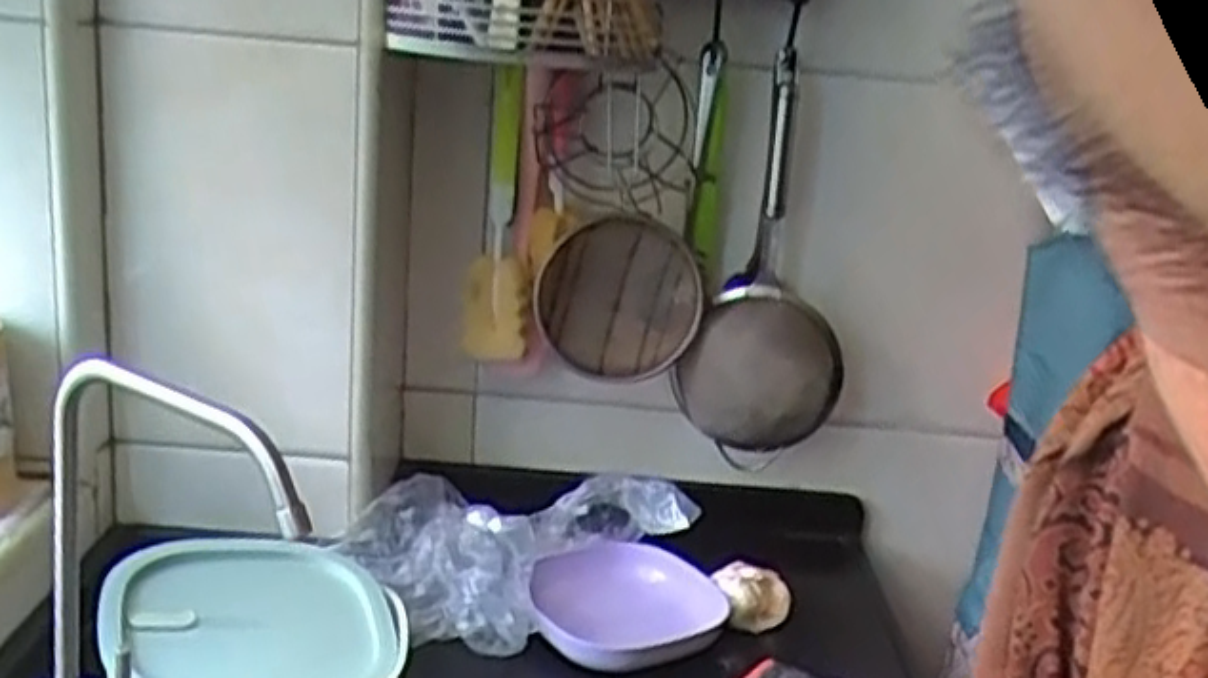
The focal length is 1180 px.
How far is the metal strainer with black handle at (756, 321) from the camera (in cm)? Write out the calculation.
Edges: (797, 53), (681, 407)
Real size ≈ 30.5 cm
Size in pixels = sqrt((797 - 681)^2 + (407 - 53)^2) = 373 px
Distance from the camera = focal length * real size / size in pixels = 1180 * 30.5 / 373 = 96.5 cm
